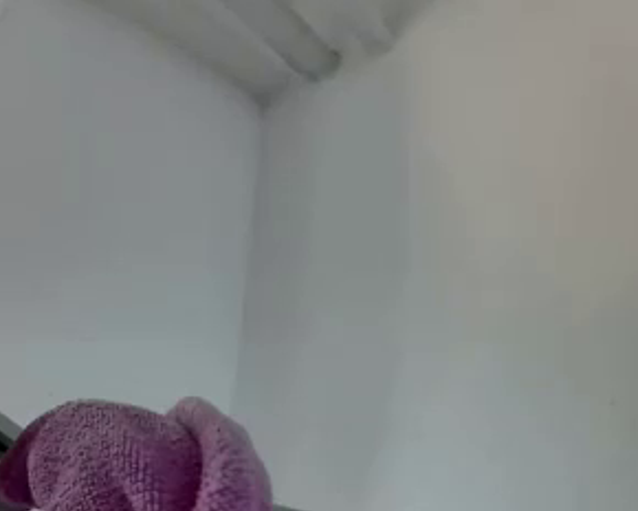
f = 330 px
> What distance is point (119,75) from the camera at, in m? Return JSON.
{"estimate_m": 0.816}
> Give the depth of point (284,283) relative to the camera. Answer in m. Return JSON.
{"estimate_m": 1.074}
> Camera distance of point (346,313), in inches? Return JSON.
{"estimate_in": 36.9}
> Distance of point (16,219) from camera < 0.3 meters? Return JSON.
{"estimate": false}
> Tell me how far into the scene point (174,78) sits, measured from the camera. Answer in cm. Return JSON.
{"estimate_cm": 98.4}
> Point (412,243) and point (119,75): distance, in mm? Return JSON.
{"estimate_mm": 907}
